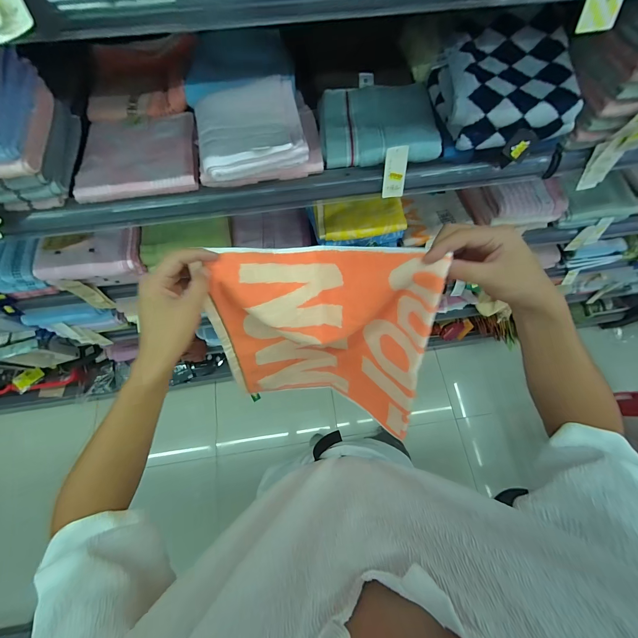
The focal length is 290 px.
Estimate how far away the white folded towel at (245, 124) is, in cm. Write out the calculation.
Opposite edges: (197, 143), (301, 118)
Real span ≈ 15.8 cm
Span in pixels = √((301 - 197)² + (143 - 118)²) = 107 px
Depth = focal length × real span / span in pixels = 290 × 15.8 / 107 = 42.8 cm
